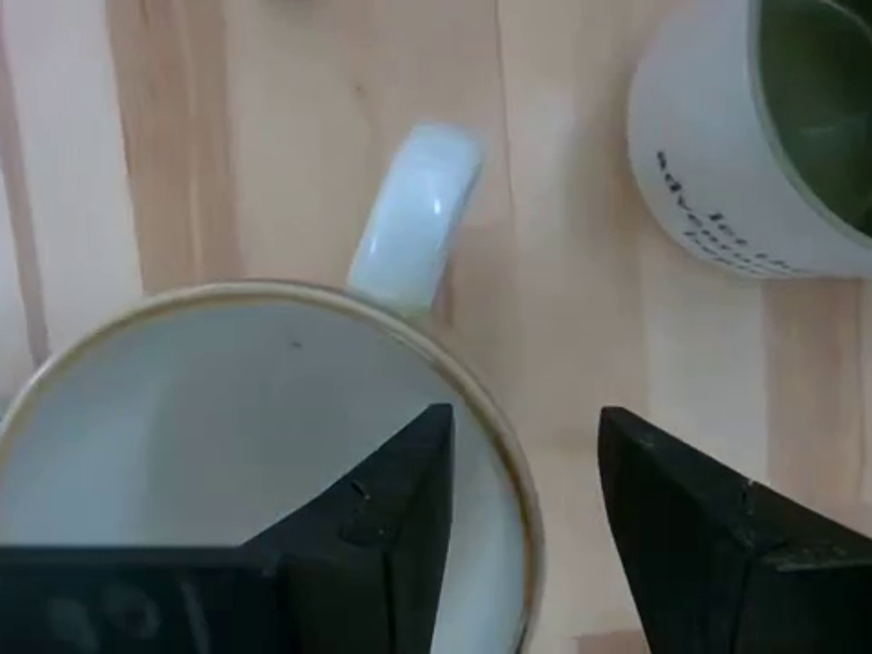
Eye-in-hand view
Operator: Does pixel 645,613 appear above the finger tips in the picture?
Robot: no
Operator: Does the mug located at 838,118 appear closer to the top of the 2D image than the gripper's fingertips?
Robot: yes
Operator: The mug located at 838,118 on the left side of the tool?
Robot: no
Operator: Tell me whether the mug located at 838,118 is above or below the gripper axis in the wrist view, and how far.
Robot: up 54 mm
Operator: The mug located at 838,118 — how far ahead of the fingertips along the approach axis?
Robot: 122 mm
